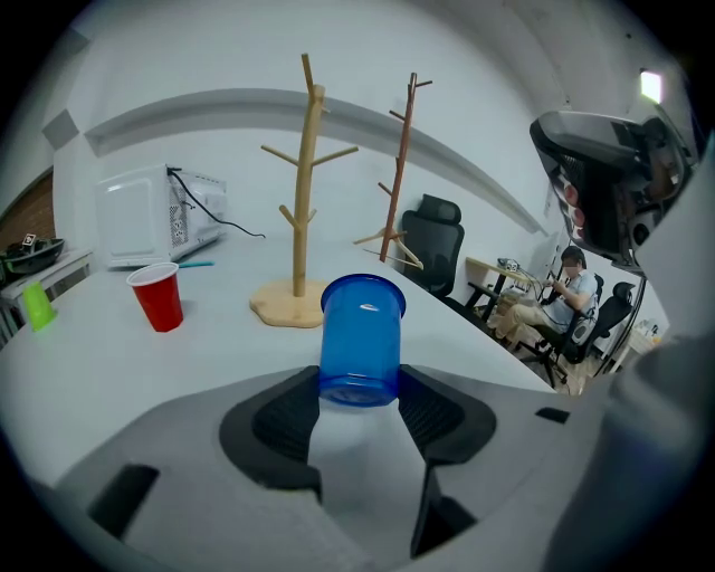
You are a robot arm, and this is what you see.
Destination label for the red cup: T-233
Question: How far into the scene is the blue cup at (361, 342), counting from the camera? Answer in a sentence.
Answer: The depth at the blue cup at (361, 342) is 9.2 centimeters.

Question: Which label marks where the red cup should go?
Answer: The red cup should go to T-233.

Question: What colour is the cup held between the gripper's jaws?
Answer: The cup held in the gripper is blue.

Question: How far is pixel (220, 359) from me, looking through this camera? Answer in a sentence.
Answer: The z-distance from the camera to pixel (220, 359) is 14.5 centimeters.

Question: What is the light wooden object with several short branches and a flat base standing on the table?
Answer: A wooden mug tree

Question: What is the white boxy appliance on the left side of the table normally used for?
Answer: Heating food

